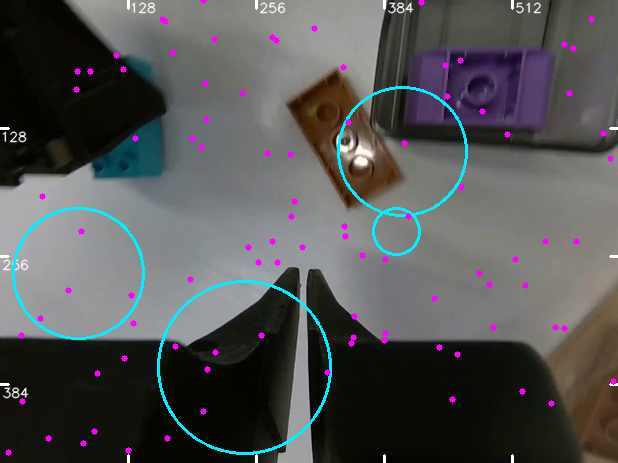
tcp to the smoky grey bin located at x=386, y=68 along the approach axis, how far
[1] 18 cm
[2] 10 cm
[2]
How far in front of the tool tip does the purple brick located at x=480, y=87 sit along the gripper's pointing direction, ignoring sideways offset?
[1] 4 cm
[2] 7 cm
[2]
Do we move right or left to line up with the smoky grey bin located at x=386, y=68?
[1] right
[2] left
[1]
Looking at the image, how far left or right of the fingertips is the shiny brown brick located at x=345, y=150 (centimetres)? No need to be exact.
Right 2 cm.
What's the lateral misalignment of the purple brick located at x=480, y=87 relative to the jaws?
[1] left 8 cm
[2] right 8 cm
[2]
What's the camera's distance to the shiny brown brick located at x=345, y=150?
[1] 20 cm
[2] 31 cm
[1]
